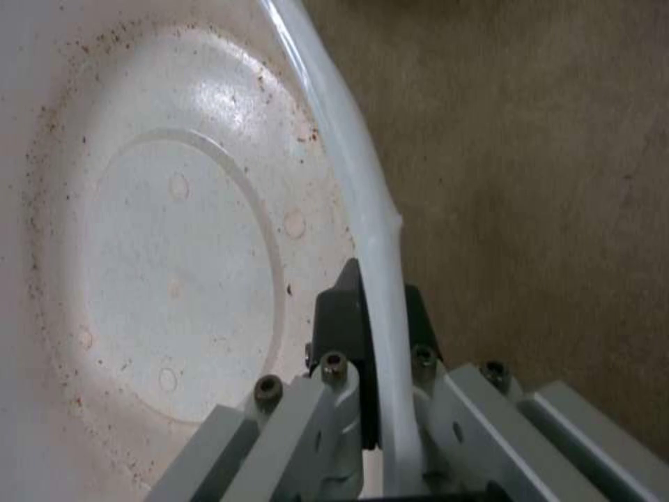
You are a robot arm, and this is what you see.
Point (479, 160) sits 67cm from the camera.
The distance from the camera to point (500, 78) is 64cm.
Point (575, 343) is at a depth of 66cm.
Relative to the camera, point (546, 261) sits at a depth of 65cm.
